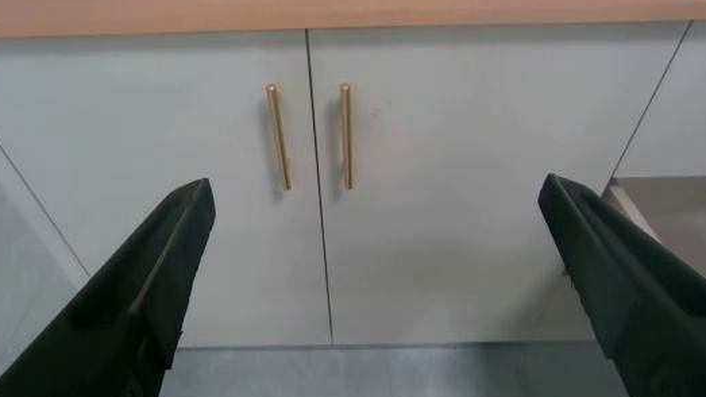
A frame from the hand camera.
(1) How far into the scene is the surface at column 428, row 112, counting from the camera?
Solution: 53.0 centimetres.
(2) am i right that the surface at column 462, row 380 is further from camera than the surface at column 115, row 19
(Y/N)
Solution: Y.
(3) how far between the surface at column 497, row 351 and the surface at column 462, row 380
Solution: 11.5 centimetres.
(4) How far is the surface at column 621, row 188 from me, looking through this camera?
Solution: 64.9 centimetres.
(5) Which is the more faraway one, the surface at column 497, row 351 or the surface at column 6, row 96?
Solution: The surface at column 497, row 351.
